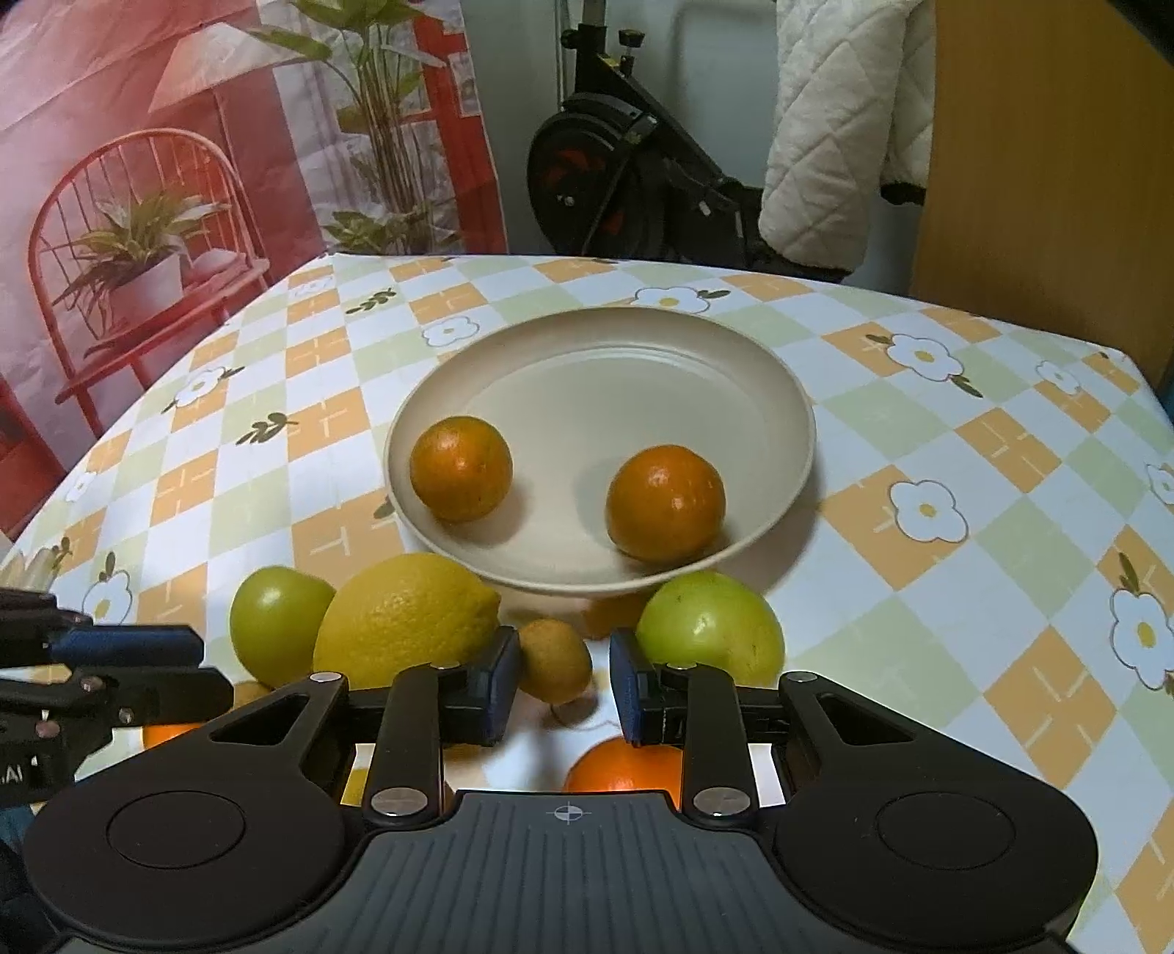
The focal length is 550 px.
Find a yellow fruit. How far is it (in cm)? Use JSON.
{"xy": [556, 660], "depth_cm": 15.3}
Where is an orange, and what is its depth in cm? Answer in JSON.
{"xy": [666, 498], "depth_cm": 18.7}
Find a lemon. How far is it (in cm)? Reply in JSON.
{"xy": [409, 610], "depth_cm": 15.8}
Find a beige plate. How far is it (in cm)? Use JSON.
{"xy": [585, 389], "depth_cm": 29.1}
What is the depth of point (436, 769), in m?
0.064
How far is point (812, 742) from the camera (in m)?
0.066
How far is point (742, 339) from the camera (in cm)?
27.1
